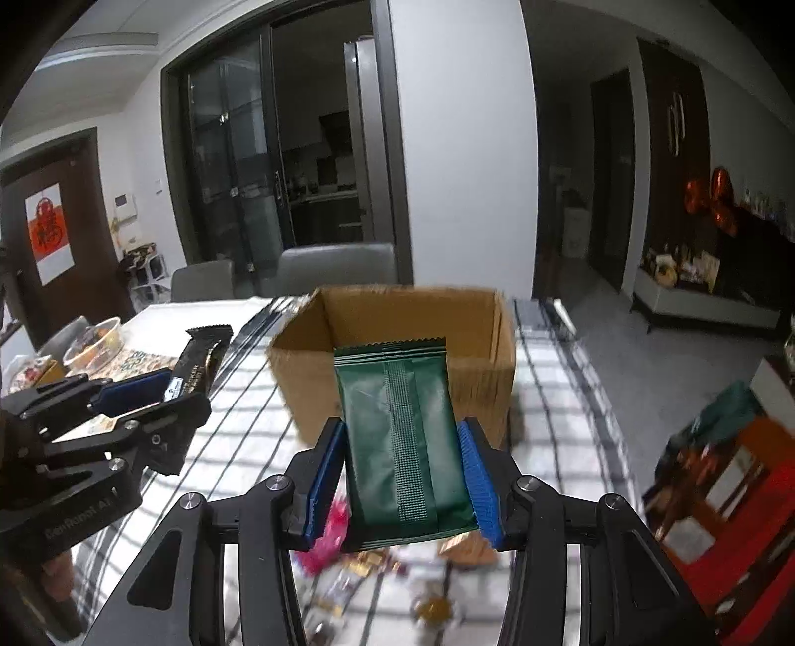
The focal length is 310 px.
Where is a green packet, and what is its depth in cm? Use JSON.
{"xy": [407, 490], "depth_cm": 10.1}
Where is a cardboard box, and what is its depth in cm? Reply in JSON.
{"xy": [473, 321], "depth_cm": 37.0}
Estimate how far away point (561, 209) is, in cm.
289.7
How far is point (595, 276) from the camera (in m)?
2.600
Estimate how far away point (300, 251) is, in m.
0.800
